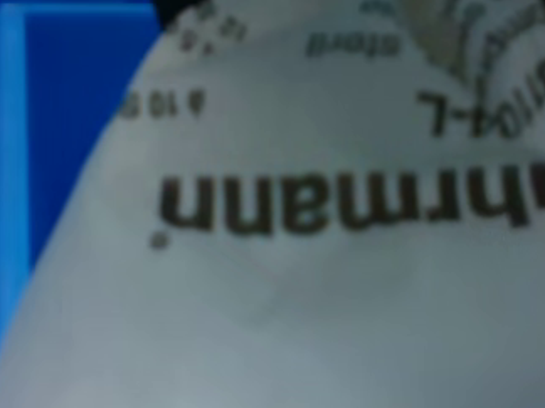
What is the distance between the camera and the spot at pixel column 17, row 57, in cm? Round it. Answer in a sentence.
The depth of the spot at pixel column 17, row 57 is 26 cm.
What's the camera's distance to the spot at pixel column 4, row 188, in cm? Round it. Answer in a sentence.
The distance between the camera and the spot at pixel column 4, row 188 comes out to 23 cm.
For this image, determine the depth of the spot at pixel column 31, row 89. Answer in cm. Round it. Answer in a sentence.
From the lens, the spot at pixel column 31, row 89 is about 26 cm away.
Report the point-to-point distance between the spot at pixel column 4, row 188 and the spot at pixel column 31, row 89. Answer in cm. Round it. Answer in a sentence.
A straight line from the spot at pixel column 4, row 188 to the spot at pixel column 31, row 89 would be 4 cm long.
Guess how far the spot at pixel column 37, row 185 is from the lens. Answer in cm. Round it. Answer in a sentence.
From where the picture was taken, the spot at pixel column 37, row 185 is about 25 cm away.
